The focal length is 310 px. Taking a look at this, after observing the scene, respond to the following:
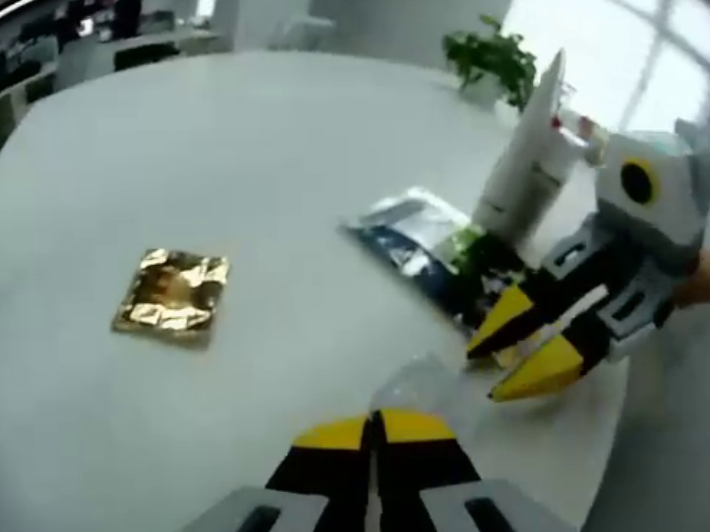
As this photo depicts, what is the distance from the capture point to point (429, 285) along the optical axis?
20.4 centimetres

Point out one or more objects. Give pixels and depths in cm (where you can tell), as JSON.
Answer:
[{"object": "pouch", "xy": [417, 235], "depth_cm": 24.1}, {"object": "potted plant", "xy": [483, 55], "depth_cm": 76.9}, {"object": "white tube", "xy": [528, 157], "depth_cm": 21.2}, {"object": "gold foil sachet", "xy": [170, 294], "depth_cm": 15.5}, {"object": "white table", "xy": [184, 157], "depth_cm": 26.2}, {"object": "small clear sachet", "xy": [411, 386]}]

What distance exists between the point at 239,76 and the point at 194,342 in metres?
0.610

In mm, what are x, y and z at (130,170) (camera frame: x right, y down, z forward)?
(-223, -95, 231)

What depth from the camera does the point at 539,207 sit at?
0.231 m

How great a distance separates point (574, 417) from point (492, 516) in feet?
0.563

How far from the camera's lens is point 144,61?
6.234ft

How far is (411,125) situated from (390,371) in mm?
432

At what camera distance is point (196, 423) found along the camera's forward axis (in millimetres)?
113

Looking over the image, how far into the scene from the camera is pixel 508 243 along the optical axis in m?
0.263

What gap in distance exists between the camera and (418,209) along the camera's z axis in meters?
0.272

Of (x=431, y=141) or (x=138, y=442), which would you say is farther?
(x=431, y=141)

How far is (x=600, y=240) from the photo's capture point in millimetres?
146

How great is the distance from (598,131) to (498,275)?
3.871 feet

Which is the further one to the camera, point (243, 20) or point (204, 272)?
point (243, 20)

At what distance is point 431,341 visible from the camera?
0.175m

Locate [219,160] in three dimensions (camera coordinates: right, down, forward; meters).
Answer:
(-0.134, -0.104, 0.267)

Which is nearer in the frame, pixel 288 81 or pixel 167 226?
pixel 167 226
